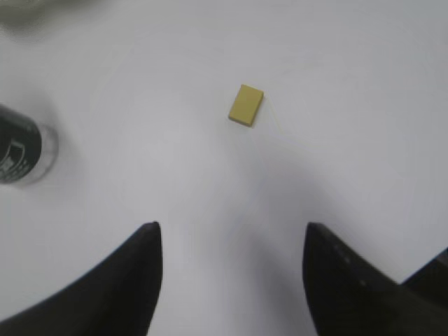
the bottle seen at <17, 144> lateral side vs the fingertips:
left
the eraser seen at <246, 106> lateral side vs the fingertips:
right
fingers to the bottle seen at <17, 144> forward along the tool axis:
0.135 m
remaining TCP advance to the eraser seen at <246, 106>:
0.189 m
